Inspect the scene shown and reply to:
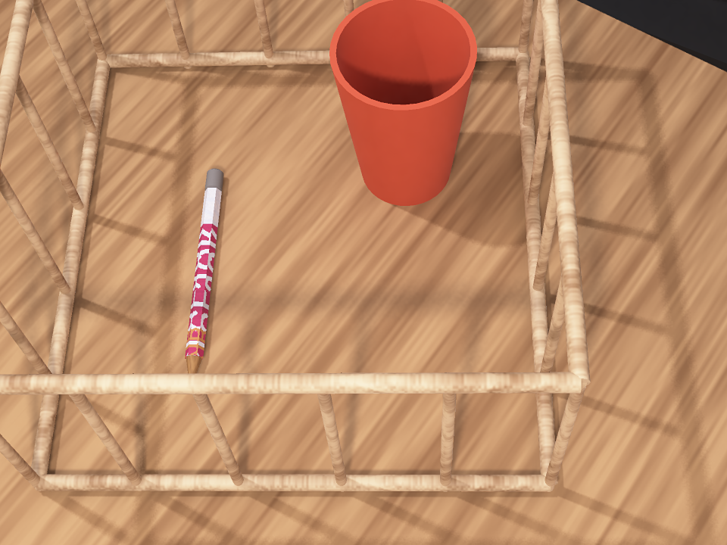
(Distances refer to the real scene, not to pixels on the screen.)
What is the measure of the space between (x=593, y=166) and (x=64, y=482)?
1.001ft

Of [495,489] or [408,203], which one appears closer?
[495,489]

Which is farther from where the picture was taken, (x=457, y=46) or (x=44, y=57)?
(x=44, y=57)

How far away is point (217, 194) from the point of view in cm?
58.8

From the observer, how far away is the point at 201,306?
21.87 inches

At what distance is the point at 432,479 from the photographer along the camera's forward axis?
1.666 feet

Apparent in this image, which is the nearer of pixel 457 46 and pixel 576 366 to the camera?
pixel 576 366

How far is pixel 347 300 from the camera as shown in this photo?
22.14 inches

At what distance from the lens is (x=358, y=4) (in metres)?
0.654

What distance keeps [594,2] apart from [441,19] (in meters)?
0.499

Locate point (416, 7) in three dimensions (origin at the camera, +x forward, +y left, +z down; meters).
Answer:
(0.532, -0.025, -0.124)

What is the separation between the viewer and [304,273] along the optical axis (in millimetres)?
571

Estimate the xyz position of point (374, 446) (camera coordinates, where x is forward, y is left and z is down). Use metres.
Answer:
(0.526, -0.005, 0.080)

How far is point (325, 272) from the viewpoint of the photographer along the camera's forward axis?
0.571m

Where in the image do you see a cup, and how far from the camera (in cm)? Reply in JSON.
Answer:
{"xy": [404, 72], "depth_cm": 56.8}

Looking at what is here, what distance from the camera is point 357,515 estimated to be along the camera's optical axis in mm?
510

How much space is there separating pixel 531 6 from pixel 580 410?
21.0 cm

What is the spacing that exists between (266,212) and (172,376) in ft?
0.621
